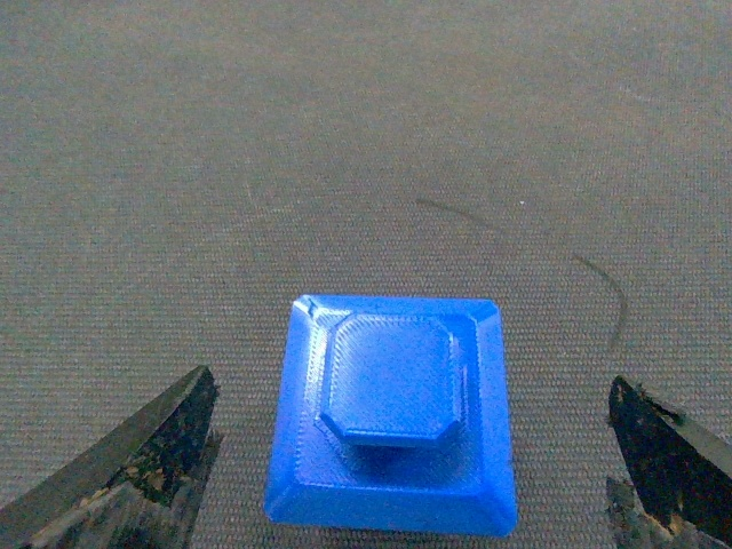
Operator: Taking depth into account, what's the distance between the spot at (635, 192) and the spot at (698, 130)?
Robot: approx. 5.9 centimeters
Operator: Tell me which of the spot at (599, 317) and the spot at (246, 187) is more distant from the lens.
Robot: the spot at (246, 187)
Operator: How far does the spot at (629, 165) lie from the point of view of this shot?
Robot: approx. 21.3 centimeters
Operator: Is the spot at (64, 79) less than 10 centimeters from the camera? Yes or no?
Robot: no
Operator: What's the spatial distance between the spot at (599, 317) and the spot at (246, 187)?
Robot: approx. 15.8 centimeters
